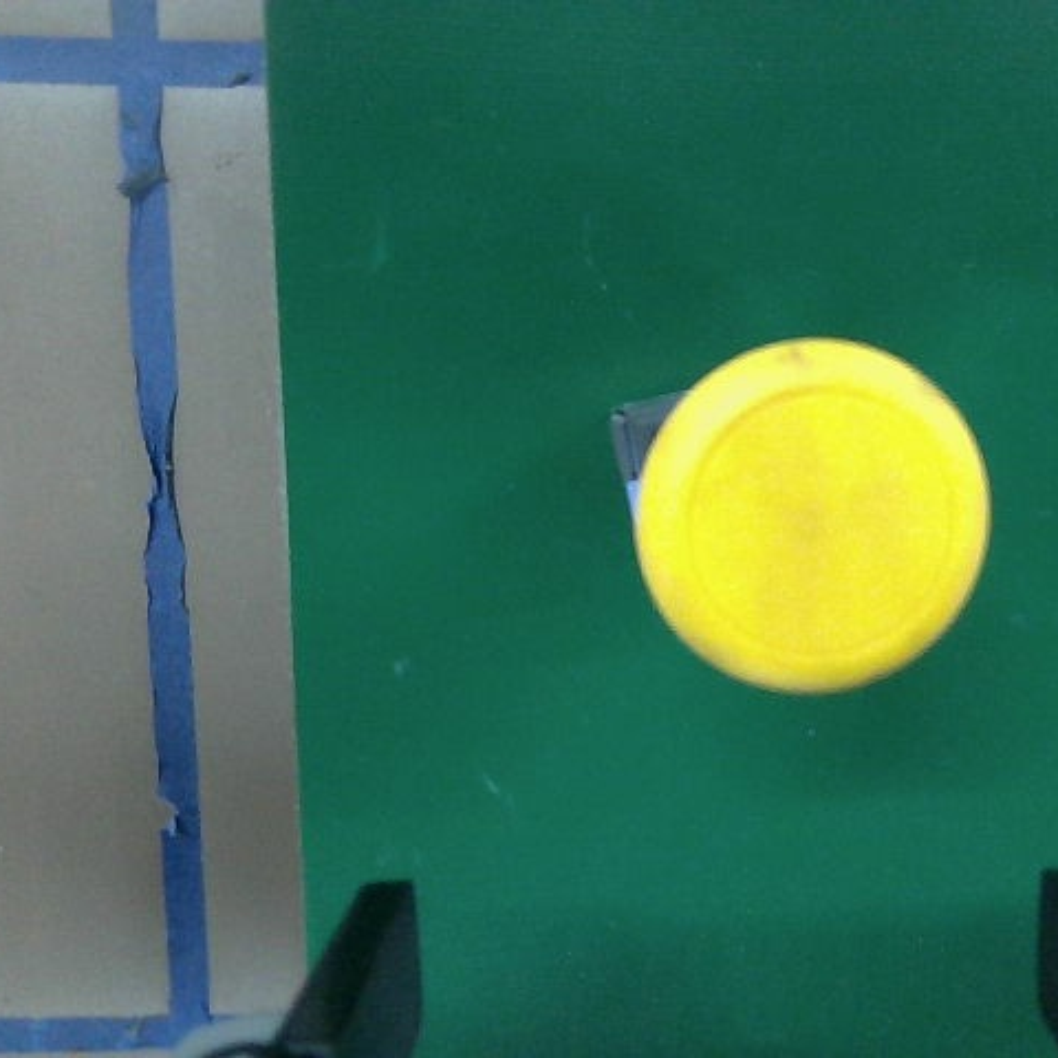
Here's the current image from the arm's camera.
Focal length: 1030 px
Estimate the camera's range to the yellow round-capped push button. (Unit: centimeters) Roughly is fine.
~12 cm

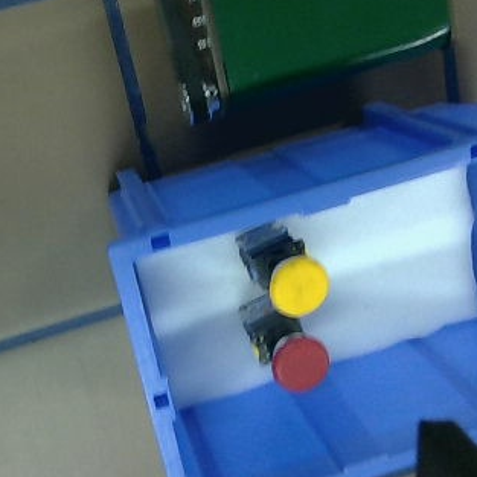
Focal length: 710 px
Estimate the camera's range to the red button. (Unit: centimeters) Roughly is fine.
~49 cm

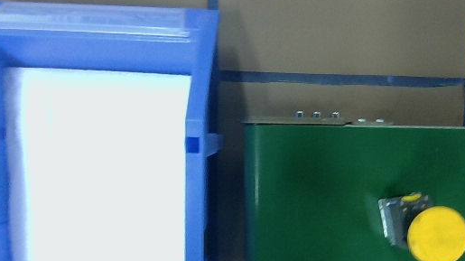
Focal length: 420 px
Estimate the camera's range to the yellow round-capped push button located at column 438, row 234. (Unit: centimeters) Roughly is fine.
~28 cm

